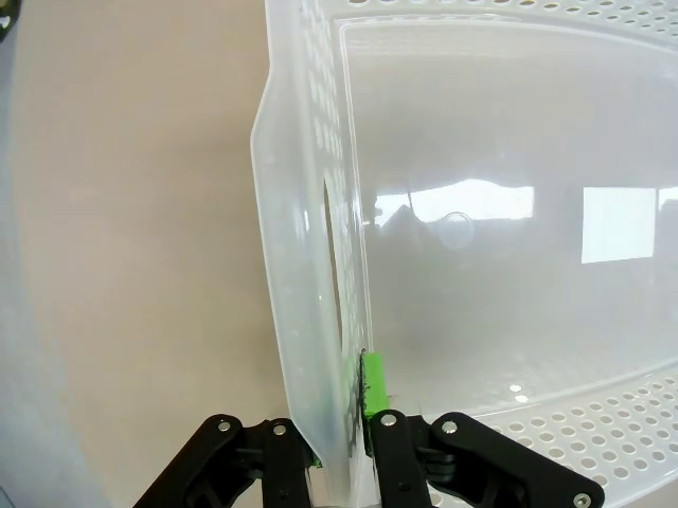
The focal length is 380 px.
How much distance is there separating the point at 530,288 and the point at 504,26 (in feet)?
0.390

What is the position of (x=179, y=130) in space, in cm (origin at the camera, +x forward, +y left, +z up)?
(17.6, 8.1, 6.6)

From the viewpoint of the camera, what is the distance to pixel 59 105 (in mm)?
181

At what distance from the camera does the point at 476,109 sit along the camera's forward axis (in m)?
0.144

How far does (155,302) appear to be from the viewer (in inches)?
7.94

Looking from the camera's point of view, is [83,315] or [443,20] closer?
[443,20]

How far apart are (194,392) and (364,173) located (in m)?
0.163

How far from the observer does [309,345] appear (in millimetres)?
87

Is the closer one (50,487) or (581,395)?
(581,395)

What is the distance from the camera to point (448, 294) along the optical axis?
165 millimetres

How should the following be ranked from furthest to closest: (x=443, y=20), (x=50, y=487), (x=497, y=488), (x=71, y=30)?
(x=50, y=487) → (x=71, y=30) → (x=443, y=20) → (x=497, y=488)

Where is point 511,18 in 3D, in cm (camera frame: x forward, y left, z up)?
(13.3, -7.5, 10.6)

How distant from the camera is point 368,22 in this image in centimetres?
13.8

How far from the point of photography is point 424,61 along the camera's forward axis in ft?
0.461

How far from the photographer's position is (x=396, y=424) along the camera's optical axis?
0.332 feet

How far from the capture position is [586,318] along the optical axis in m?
0.167

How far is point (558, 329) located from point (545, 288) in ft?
0.085

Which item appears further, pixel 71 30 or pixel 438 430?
pixel 71 30

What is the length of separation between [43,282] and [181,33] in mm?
190

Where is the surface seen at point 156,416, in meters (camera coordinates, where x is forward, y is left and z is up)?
(0.223, 0.123, -0.105)

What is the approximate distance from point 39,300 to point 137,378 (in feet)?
0.326

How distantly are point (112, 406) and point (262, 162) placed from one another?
0.811 feet

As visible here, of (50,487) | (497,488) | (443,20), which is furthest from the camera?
(50,487)
